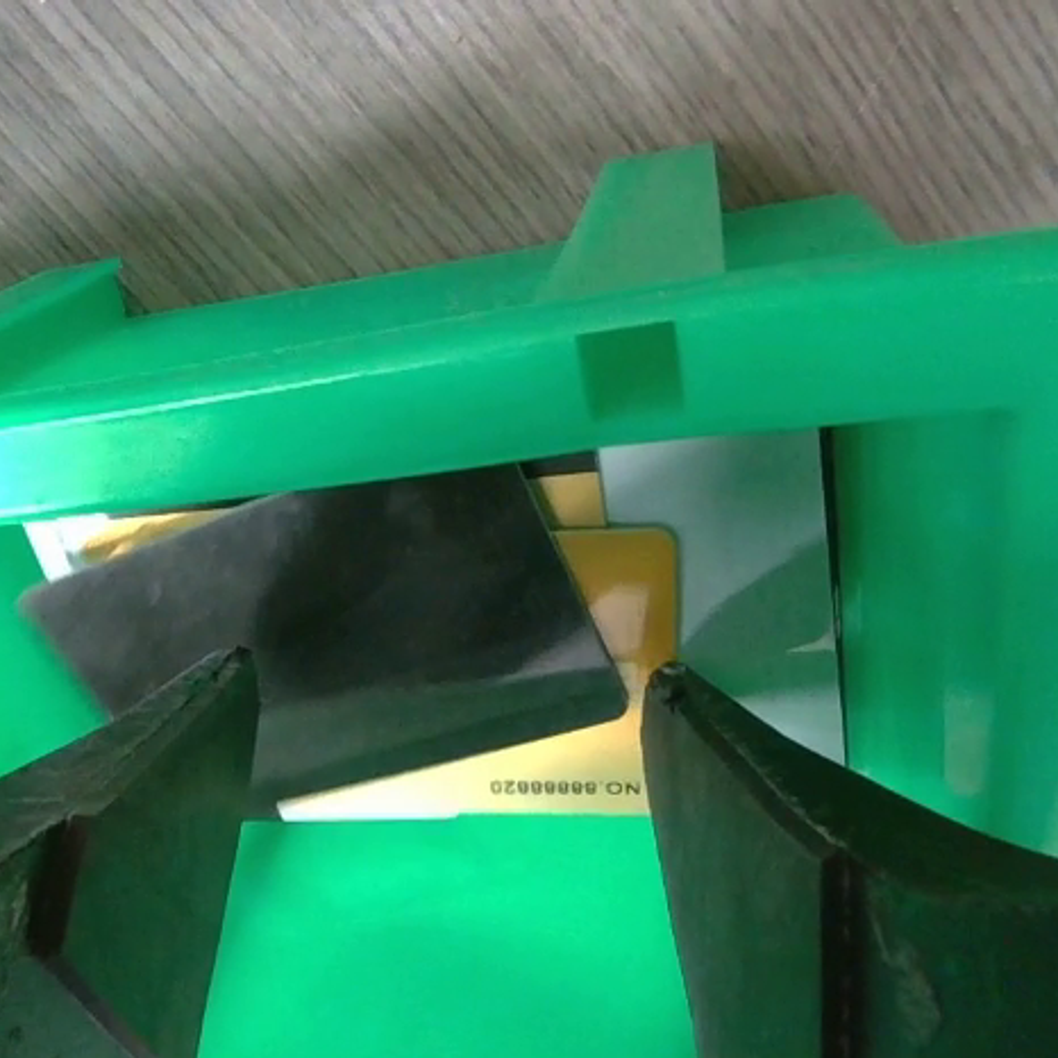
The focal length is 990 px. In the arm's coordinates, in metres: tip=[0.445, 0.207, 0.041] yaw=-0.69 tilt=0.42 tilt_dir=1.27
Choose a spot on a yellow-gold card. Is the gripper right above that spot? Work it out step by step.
Yellow-gold card: at (573, 773)
Where the gripper would land: (448, 667)
Error right in the image ~ 0.019 m
Error up in the image ~ -0.020 m
Image right, in the arm's axes = (cos(yaw), sin(yaw)) = (cos(-0.69), sin(-0.69)) = (0.771, -0.637)
Image up, in the arm's axes = (-sin(yaw), cos(yaw)) = (0.637, 0.771)
Move = error right * image right + error up * image up = 0.019 * (0.771, -0.637) + (-0.020) * (0.637, 0.771) = (0.002, -0.028) m
Target = tip + move = (0.445, 0.207) + (0.002, -0.028) = (0.447, 0.179) m
Length of the move = sqrt(0.002**2 + (-0.028)**2) = 0.028 m
Lined up (within 0.02 m)? 0.028 >= 0.02, so no
